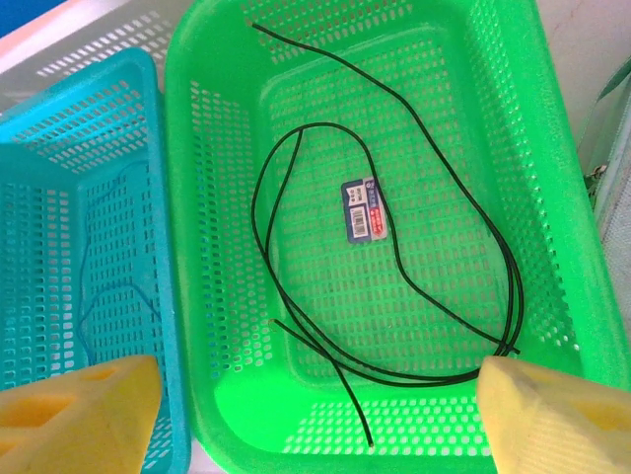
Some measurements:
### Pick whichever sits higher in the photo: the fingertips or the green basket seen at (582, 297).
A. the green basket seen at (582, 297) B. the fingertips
A

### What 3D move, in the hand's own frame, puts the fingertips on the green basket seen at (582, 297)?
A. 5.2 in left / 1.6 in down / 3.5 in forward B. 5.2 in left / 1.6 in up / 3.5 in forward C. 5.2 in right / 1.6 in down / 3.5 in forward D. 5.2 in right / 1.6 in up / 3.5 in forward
C

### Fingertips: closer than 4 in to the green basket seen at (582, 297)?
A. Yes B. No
B

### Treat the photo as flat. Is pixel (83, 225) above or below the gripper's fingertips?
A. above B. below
A

